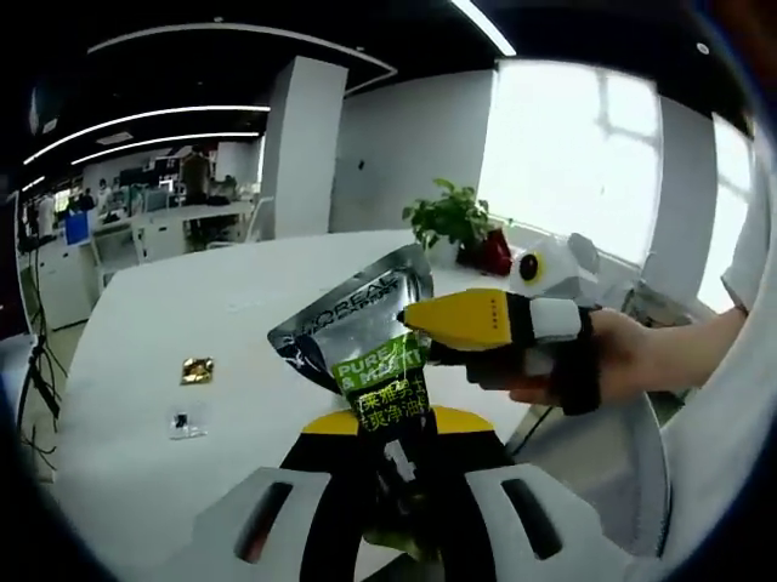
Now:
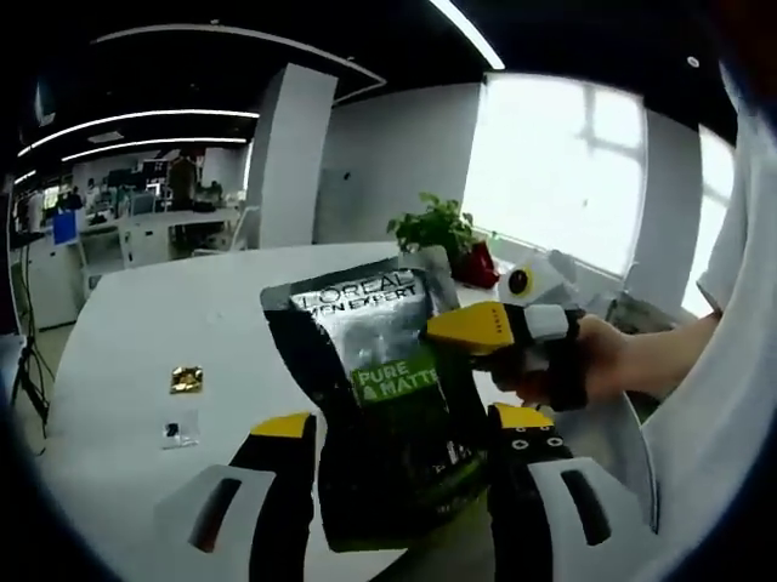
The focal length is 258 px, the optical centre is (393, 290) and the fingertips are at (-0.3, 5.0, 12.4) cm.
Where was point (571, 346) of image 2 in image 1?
[584, 344]
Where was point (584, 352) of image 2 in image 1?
[598, 349]
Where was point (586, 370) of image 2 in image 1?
[601, 369]
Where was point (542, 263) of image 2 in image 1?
[554, 249]
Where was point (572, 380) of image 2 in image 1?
[586, 380]
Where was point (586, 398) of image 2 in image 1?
[599, 399]
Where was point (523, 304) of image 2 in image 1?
[531, 295]
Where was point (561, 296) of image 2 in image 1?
[574, 289]
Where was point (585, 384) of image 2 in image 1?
[599, 385]
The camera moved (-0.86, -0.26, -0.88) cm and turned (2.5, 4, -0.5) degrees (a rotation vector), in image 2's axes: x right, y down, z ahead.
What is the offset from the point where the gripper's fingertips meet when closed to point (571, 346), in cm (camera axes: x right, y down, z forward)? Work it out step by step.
In image 1: (584, 344)
Lens distortion: too large to triangulate
Depth by eye ≈ 16.4 cm
Right of the camera ≈ 13.9 cm
Down from the camera ≈ 4.4 cm
From the fingertips = (right, down, depth) - fingertips = (13.9, 4.4, 16.4) - (-0.3, 5.0, 12.4) = (14.2, -0.6, 4.0) cm
Would the fingertips close on that exact spot? no
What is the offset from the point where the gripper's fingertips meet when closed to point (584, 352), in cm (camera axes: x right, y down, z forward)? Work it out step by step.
In image 1: (598, 349)
Lens distortion: too large to triangulate
Depth by eye ≈ 16.1 cm
Right of the camera ≈ 15.3 cm
Down from the camera ≈ 5.0 cm
From the fingertips = (right, down, depth) - fingertips = (15.3, 5.0, 16.1) - (-0.3, 5.0, 12.4) = (15.6, 0.0, 3.7) cm
Would the fingertips close on that exact spot? no
